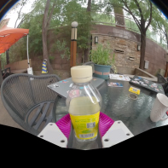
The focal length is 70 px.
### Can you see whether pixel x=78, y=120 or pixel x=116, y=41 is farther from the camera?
pixel x=116, y=41

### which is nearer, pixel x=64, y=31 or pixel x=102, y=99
pixel x=102, y=99

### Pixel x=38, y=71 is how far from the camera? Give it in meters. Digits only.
3.35

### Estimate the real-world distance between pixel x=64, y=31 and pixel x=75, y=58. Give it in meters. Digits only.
1.37

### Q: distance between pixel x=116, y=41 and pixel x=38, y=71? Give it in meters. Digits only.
4.15

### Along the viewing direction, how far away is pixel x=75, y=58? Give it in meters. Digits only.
2.51

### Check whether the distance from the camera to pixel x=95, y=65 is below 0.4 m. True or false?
False

